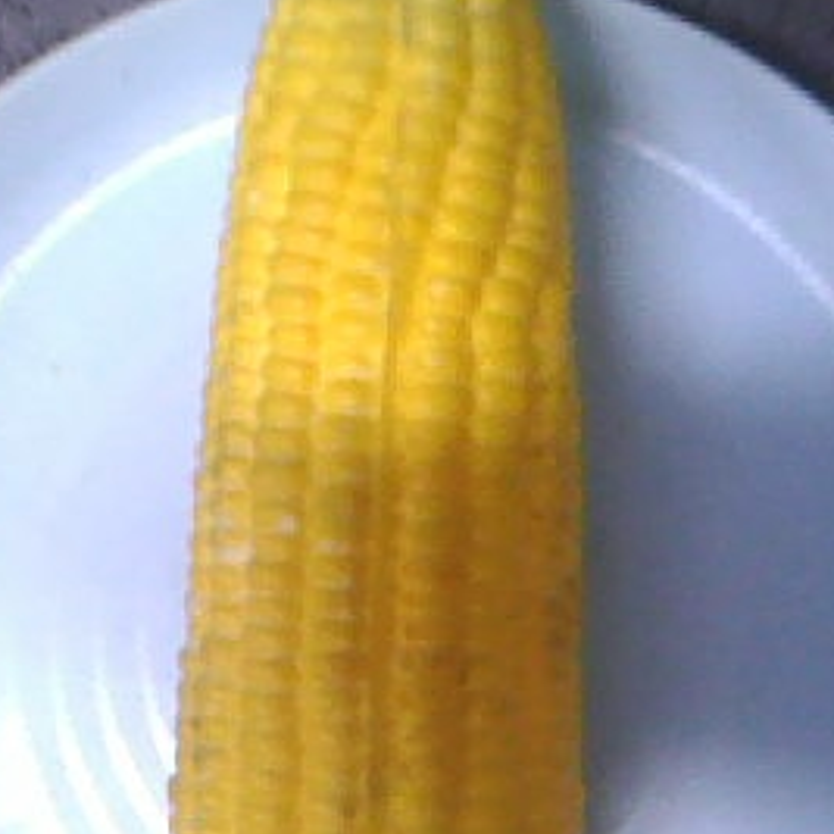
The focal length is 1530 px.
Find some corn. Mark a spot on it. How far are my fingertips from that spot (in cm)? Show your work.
Where the fingertips would meet: at (435, 701), depth: about 11.7 cm
Corn: at (376, 798), depth: about 17.0 cm
Ahead = object depth - fingertip depth = 17.0 - 11.7 = 5.3 cm
Right of the fingertips: about -0.5 cm
Down from the fingertips: about 2.5 cm
Distance = sqrt(ahead^2 + right^2 + down^2) = sqrt(5.3^2 + (-0.5)^2 + 2.5^2) = 5.9 cm
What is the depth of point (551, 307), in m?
0.183
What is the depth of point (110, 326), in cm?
23.1
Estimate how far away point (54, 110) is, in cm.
22.0
